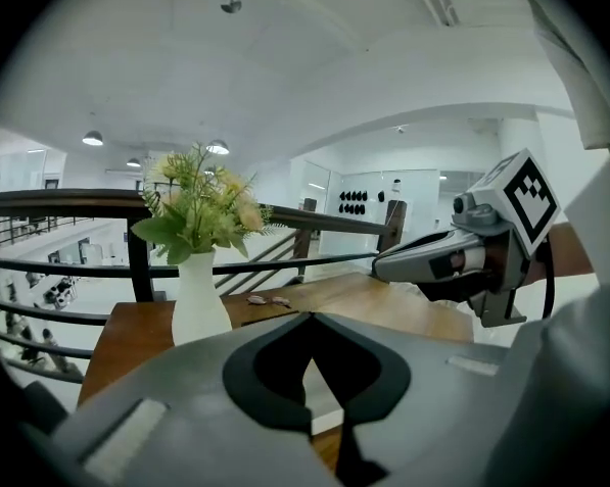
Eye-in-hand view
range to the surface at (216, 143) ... 2.602 metres
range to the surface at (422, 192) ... 2.524 metres
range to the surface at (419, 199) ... 2.578 metres
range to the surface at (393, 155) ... 2.878 metres
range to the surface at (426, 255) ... 0.111 metres
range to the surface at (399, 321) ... 0.399 metres
